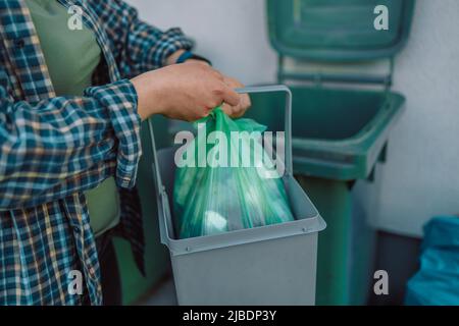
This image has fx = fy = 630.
Input: Estimate the green plastic garbage bag @ (226, 180)'s real width, not how big it looks in the image. [meters]
Output: 0.192m
Input: Estimate the gray plastic bin @ (245, 249)'s real width, not how big it looks in the image. [meters]
Output: 0.254m
Input: What is the longest dimension of the shirt cuff @ (122, 126) (meters)?
Output: 0.141m
Input: Which has the larger depth value, the green plastic garbage bag @ (226, 180) or the shirt cuff @ (122, 126)?
Output: the green plastic garbage bag
